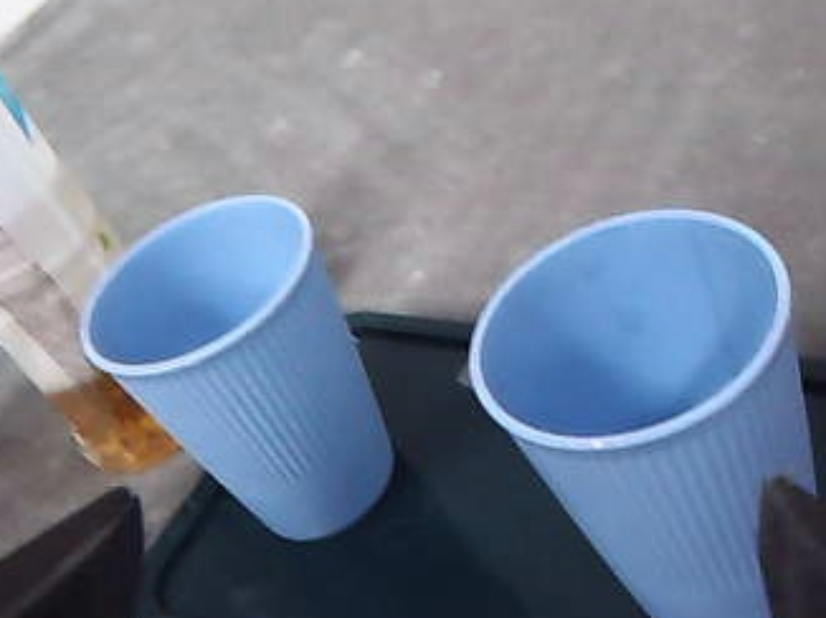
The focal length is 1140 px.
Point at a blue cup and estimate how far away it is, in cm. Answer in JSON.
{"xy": [634, 363], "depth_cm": 33.7}
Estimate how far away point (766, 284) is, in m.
0.284
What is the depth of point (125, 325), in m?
0.385
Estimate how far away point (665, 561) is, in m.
0.293
